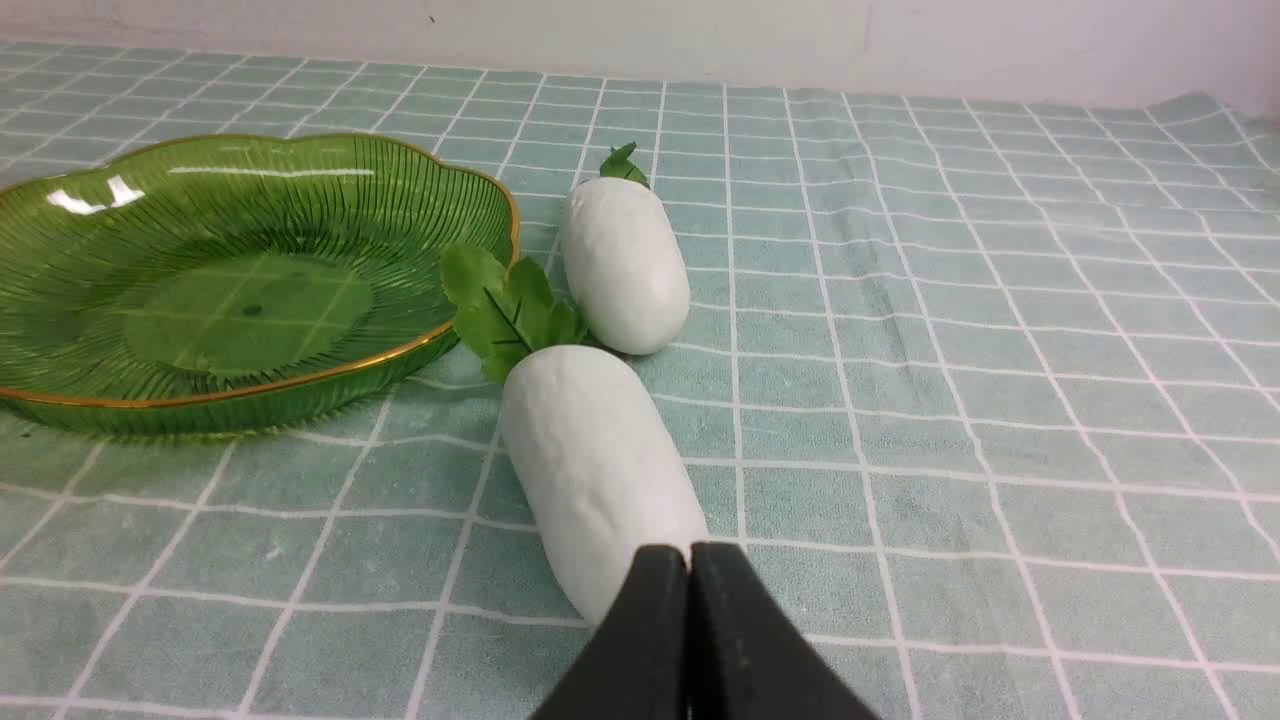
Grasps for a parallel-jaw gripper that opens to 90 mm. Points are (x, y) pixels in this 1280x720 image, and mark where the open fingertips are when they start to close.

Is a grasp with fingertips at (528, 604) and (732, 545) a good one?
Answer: Yes

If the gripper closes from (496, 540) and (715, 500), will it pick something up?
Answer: Yes

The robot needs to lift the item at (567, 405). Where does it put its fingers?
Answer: [[489, 511], [695, 470]]

